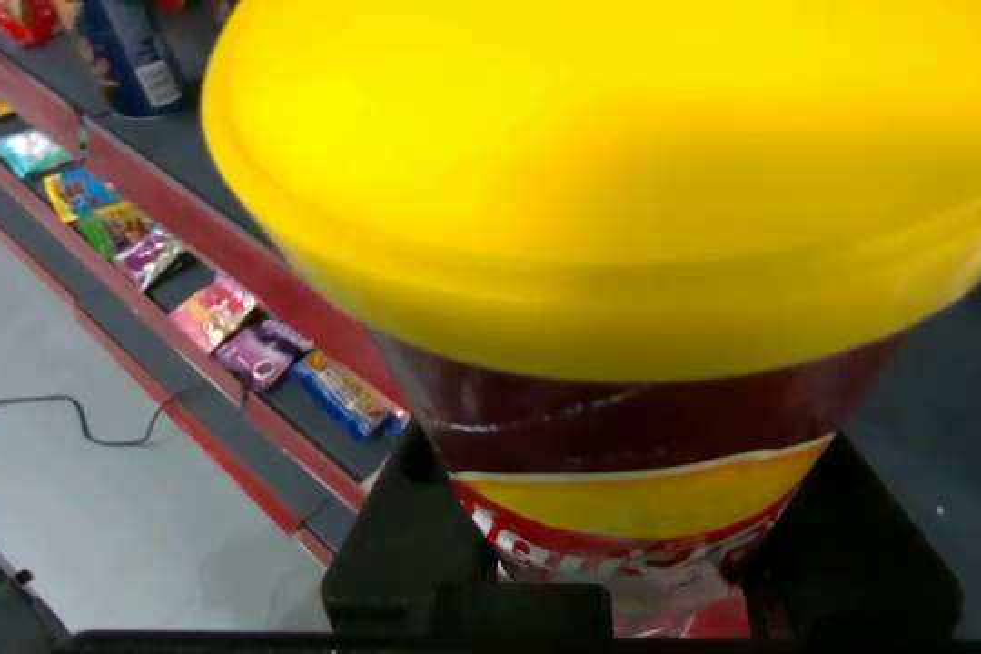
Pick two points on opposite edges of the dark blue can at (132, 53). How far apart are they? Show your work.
Physical size ≈ 6.1 cm
Endpoints: (93, 72), (162, 40)
Apparent size = √((162 - 93)² + (72 - 40)²) = 76 px
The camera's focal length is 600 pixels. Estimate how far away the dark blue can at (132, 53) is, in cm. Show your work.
Depth = focal length × physical size / apparent size = 600 × 6.1 / 76 = 48.2 cm
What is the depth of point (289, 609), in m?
1.188
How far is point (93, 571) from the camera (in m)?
1.226
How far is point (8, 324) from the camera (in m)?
1.569
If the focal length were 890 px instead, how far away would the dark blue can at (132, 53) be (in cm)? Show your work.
Depth = focal length × physical size / apparent size = 890 × 6.1 / 76 = 71.4 cm
